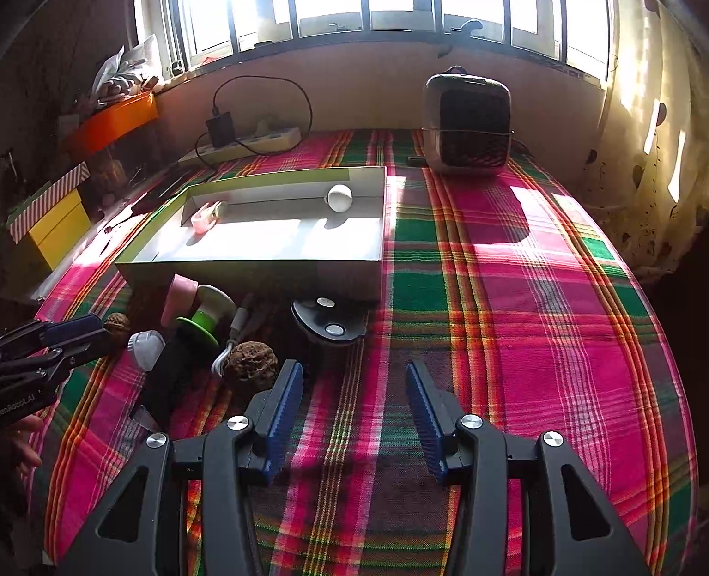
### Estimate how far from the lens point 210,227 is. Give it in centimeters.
Somewhere near 27.7 cm.

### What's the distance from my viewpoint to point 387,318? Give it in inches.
Roughly 7.1 in.

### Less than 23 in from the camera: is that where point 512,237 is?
yes

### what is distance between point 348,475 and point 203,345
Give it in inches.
That's roughly 4.6 in.

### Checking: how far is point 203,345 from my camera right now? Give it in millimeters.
That's 161 mm.

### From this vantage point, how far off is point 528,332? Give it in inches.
It's about 6.3 in away.

